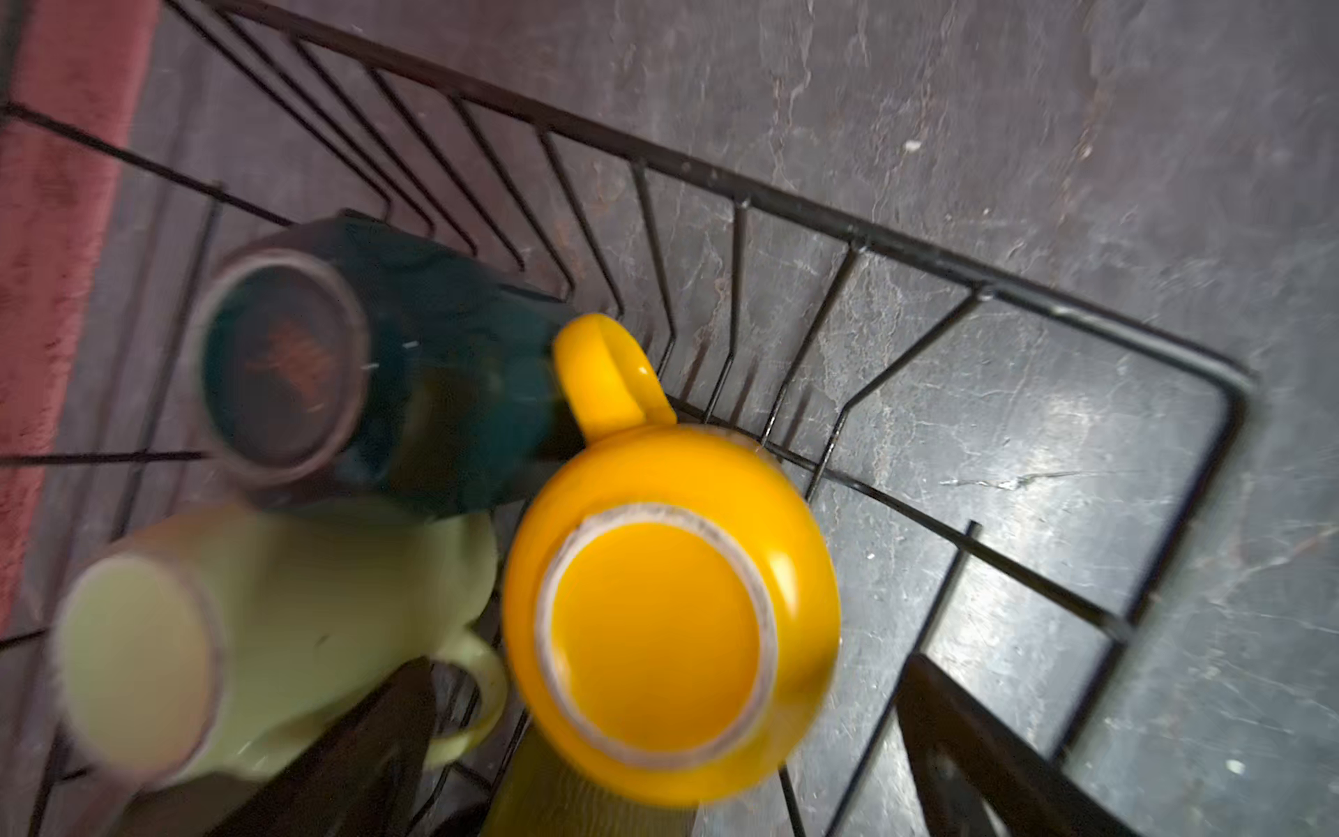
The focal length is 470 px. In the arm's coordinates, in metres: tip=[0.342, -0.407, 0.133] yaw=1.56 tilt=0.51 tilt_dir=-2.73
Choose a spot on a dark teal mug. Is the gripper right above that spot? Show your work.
Dark teal mug: pixel (405, 377)
Spot straight below the gripper: (668, 673)
Error right in the image ≈ -0.055 m
Error up in the image ≈ 0.057 m
Image right, in the arm's axes = (cos(yaw), sin(yaw)) = (cos(1.56), sin(1.56)) = (0.011, 1.000)
Image up, in the arm's axes = (-sin(yaw), cos(yaw)) = (-1.000, 0.011)
Move = error right × image right + error up × image up = -0.055 × (0.011, 1.000) + 0.057 × (-1.000, 0.011) = (-0.058, -0.054) m
Goal = tip + move = (0.342, -0.407) + (-0.058, -0.054) = (0.284, -0.461) m
Length of the move = √((-0.058)² + (-0.054)²) = 0.079 m
Lined up (within 0.02 m)? 0.079 ≥ 0.02, so no
